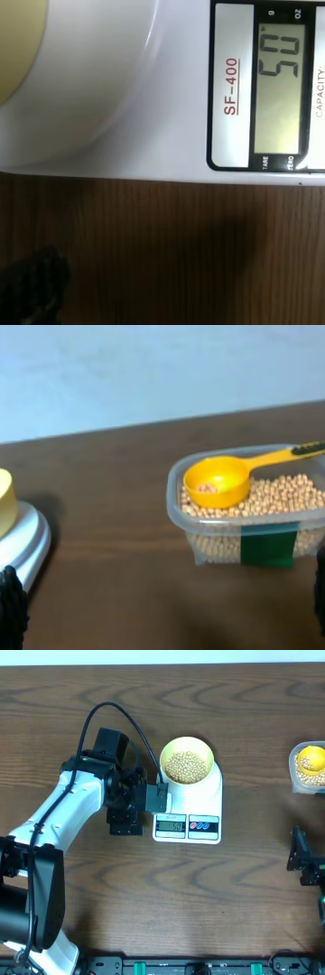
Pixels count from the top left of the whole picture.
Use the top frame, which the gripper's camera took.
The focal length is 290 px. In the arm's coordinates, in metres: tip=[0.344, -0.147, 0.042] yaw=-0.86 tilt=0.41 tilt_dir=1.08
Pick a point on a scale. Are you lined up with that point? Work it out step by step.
Scale: at (232, 157)
Spot straight below the gripper: (220, 223)
Error right in the picture ≈ 0.007 m
Error up in the picture ≈ 0.034 m
Picture right, in the arm's axes = (cos(yaw), sin(yaw)) = (cos(-0.86), sin(-0.86)) = (0.652, -0.758)
Picture up, in the arm's axes = (-sin(yaw), cos(yaw)) = (0.758, 0.652)
Move = error right · picture right + error up · picture up = 0.007 · (0.652, -0.758) + 0.034 · (0.758, 0.652) = (0.030, 0.017) m
New position = tip + move = (0.344, -0.147) + (0.030, 0.017) = (0.374, -0.130) m
Distance to move = √(0.030² + 0.017²) = 0.034 m
Lined up (within 0.02 m)? 0.034 ≥ 0.02, so no
